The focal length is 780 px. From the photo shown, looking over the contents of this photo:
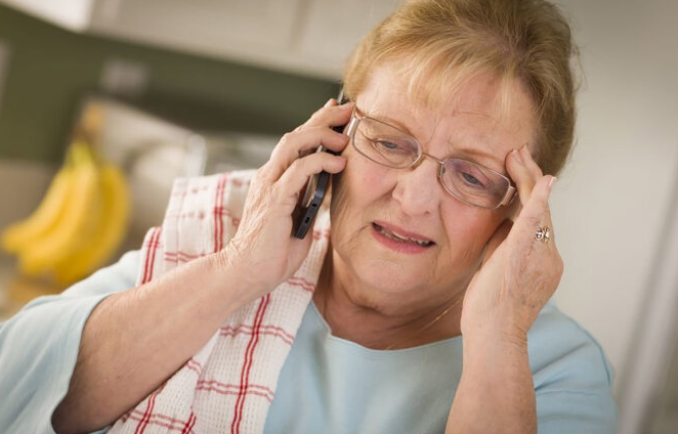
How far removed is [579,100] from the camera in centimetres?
214

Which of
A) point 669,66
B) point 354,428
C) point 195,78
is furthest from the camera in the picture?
point 195,78

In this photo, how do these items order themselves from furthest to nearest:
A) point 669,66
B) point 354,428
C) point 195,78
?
1. point 195,78
2. point 669,66
3. point 354,428

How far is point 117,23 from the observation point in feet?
5.99

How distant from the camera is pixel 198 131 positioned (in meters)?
2.16

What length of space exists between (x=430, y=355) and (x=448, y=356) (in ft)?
0.08

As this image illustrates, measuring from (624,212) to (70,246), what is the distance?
1504 mm

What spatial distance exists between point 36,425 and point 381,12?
143cm

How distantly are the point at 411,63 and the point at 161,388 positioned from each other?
572 mm

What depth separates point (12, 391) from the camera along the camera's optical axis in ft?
3.50

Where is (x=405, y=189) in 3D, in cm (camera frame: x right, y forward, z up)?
(9, 107, 4)

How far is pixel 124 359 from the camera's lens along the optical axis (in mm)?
1061

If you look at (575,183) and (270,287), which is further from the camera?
(575,183)

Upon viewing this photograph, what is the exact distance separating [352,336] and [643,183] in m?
1.24

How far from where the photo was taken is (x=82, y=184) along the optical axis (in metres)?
2.13

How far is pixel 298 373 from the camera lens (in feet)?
3.66

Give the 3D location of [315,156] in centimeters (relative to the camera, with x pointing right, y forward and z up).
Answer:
(-3, 111, 9)

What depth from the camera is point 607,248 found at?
2159 mm

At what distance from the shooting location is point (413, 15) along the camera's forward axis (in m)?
1.15

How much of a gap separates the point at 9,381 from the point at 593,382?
0.82 meters

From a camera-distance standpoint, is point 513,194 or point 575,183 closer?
point 513,194

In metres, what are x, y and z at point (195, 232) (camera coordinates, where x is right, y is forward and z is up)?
(-0.22, 1.20, -0.02)

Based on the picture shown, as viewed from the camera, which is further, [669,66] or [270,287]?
[669,66]
